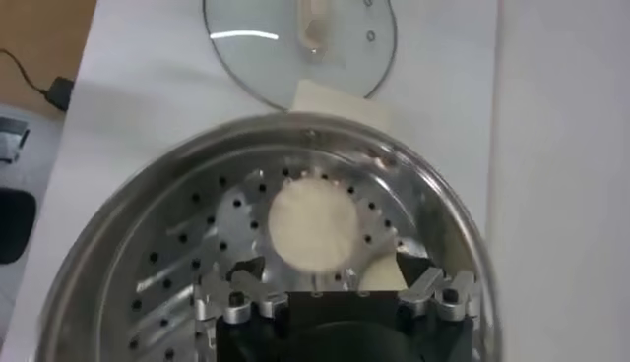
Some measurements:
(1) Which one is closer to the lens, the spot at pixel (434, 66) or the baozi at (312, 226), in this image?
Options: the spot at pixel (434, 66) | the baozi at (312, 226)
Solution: the baozi at (312, 226)
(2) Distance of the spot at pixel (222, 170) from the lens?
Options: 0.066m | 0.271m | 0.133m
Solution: 0.271m
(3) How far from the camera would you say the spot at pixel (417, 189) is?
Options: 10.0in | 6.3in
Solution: 10.0in
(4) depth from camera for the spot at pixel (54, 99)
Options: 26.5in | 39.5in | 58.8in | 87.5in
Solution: 39.5in
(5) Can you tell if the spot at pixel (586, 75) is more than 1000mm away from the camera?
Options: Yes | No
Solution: No
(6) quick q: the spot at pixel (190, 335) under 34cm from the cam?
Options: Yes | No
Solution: Yes
